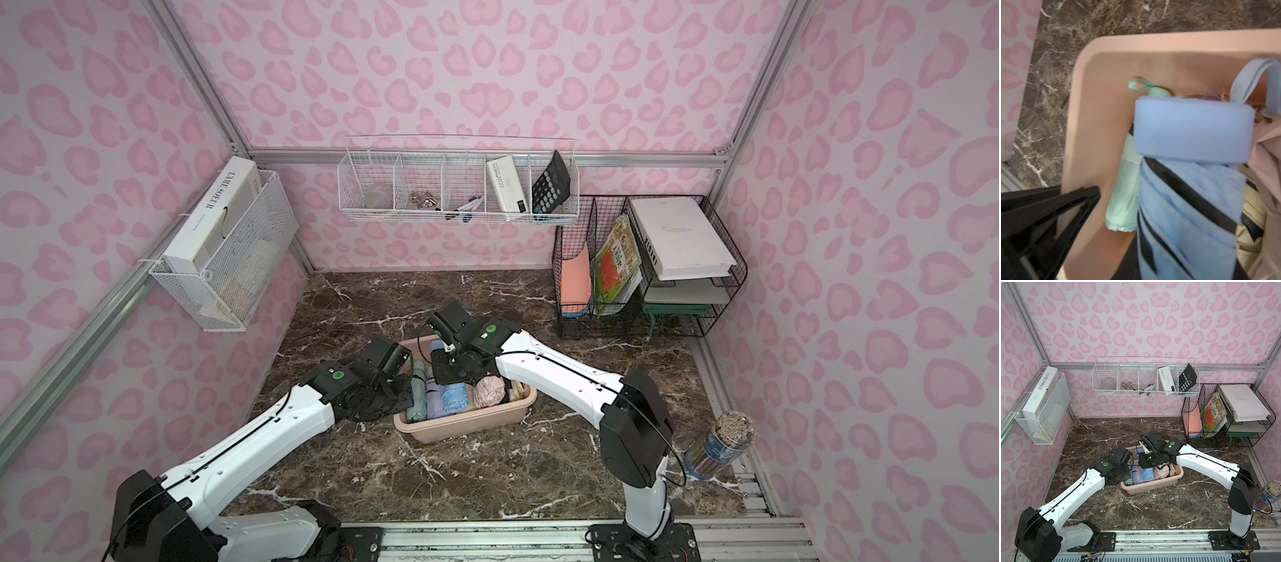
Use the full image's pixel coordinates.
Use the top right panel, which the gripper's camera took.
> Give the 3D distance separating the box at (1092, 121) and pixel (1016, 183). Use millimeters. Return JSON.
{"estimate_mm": 454}
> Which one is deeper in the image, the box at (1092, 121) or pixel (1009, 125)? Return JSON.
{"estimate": "pixel (1009, 125)"}
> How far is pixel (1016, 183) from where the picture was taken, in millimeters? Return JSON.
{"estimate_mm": 491}
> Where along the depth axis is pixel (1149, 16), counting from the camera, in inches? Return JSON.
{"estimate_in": 11}
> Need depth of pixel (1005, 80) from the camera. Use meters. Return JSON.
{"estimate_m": 0.47}
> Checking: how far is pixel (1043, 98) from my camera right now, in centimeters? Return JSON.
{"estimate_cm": 43}
